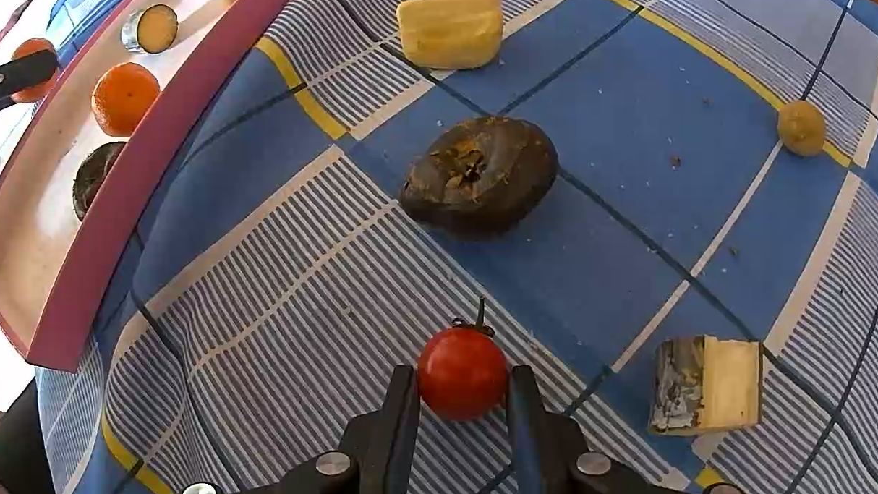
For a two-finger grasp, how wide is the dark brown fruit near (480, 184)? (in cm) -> Somewhere near 4.4 centimetres.
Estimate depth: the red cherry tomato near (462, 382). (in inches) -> 4.4 inches from the camera.
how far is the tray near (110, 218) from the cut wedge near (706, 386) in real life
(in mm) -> My estimate is 234 millimetres.
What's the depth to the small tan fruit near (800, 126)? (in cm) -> The small tan fruit near (800, 126) sits about 14.0 centimetres away.
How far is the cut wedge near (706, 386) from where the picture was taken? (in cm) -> Its depth is about 9.7 centimetres.
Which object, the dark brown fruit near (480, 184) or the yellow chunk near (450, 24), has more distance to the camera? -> The yellow chunk is further away.
